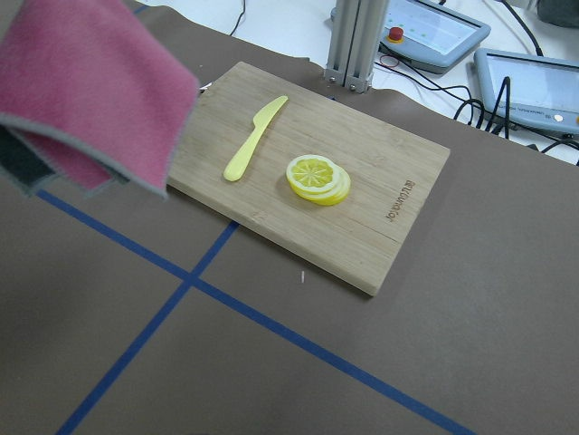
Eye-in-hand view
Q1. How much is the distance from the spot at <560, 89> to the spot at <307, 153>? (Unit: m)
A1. 0.598 metres

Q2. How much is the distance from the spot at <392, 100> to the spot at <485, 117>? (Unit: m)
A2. 0.246 metres

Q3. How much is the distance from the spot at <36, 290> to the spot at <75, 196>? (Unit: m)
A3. 0.118 metres

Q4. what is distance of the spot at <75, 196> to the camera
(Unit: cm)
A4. 47.0 centimetres

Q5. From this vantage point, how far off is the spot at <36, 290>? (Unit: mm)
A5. 397 millimetres

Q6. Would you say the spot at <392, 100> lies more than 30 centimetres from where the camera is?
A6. yes

